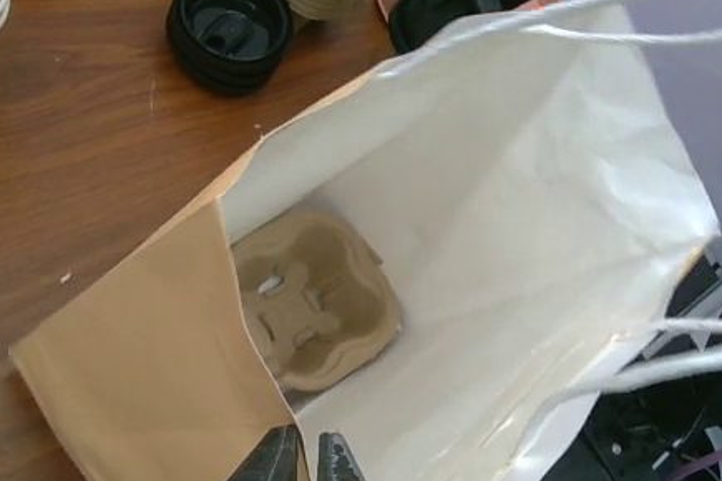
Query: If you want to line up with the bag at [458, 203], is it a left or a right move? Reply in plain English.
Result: Compared with the jaws, the bag is off to the right.
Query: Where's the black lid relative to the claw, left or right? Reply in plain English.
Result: The lateral correction needed for the black lid is to the left.
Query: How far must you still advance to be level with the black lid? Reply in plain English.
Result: The axial distance from the jaws to the black lid is 17 in.
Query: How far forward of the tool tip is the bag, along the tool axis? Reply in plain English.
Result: The forward distance from the fingertips along the gripper's axis to the bag is 8 in.
